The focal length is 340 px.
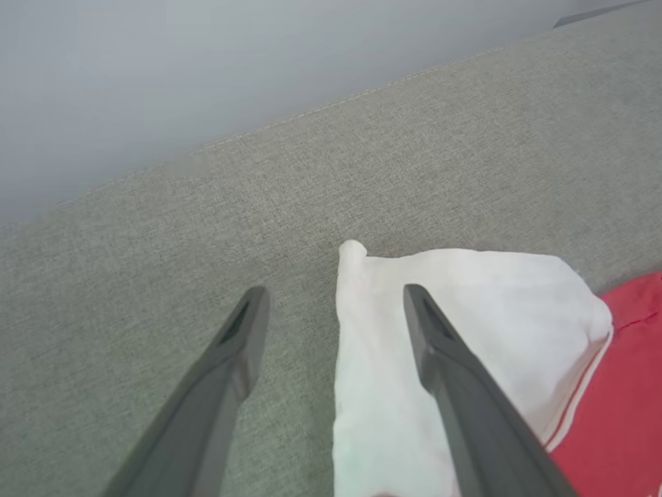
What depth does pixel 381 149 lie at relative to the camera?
0.22 m

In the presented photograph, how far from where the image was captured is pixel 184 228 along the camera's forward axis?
19.8 cm

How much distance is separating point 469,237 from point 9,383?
0.26m

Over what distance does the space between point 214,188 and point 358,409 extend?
0.15 metres

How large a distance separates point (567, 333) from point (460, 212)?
91mm

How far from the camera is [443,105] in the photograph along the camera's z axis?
0.23 m

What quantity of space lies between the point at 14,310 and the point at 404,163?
0.781 ft

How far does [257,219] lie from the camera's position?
0.664 ft

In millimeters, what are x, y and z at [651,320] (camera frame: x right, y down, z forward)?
(193, 44, 192)

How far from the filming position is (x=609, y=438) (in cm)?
17.3

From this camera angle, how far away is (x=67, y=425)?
165 mm

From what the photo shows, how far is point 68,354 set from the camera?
174 millimetres

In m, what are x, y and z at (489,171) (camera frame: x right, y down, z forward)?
(0.105, -0.051, 0.220)

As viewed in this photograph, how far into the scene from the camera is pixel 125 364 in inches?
6.83

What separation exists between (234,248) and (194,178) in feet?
0.18

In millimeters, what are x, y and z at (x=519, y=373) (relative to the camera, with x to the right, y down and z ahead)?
(100, 66, 177)

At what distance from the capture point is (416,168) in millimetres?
217

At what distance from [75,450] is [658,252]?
1.160 feet
